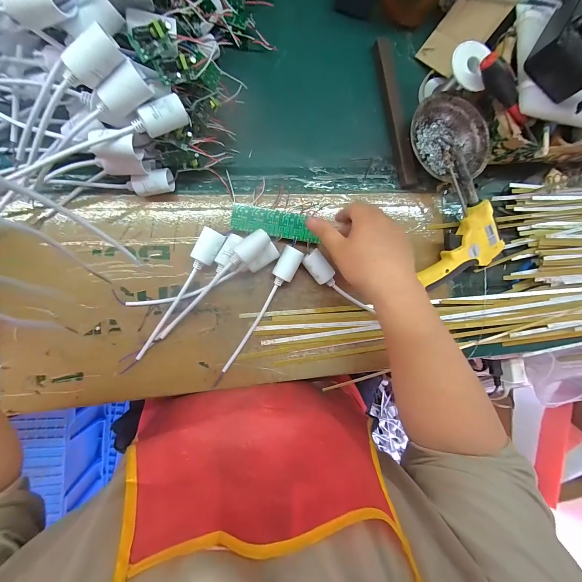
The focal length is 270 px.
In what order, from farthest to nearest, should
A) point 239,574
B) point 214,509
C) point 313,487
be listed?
point 313,487
point 214,509
point 239,574

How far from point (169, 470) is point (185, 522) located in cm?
5.5

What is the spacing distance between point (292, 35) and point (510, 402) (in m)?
0.971

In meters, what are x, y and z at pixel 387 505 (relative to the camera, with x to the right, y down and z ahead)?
(0.080, 0.178, 0.224)

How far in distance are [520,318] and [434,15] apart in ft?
1.536

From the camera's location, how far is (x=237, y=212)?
1.175 feet

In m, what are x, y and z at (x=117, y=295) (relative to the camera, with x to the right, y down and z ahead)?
(-0.219, 0.006, 0.339)

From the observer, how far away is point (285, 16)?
0.385m

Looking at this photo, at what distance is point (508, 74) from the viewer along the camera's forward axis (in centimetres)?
34.5

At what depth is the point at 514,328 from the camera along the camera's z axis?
1.328ft

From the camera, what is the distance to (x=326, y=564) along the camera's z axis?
17.9cm

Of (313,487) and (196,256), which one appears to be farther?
(196,256)

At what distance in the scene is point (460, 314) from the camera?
40.0 cm

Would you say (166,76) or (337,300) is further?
(337,300)

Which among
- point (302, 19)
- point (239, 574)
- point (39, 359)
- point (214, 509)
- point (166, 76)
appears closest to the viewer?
point (239, 574)

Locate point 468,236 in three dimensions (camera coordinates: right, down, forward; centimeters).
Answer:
(25.4, -7.9, 38.5)

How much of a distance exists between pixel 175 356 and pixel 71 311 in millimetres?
136

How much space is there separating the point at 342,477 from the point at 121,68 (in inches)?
16.44

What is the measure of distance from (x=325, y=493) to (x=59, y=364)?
1.101 ft

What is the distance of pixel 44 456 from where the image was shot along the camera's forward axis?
0.568 meters

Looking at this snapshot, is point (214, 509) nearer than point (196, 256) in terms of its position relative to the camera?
Yes

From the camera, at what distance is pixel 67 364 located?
0.328 m

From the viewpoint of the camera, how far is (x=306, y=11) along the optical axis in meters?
0.387
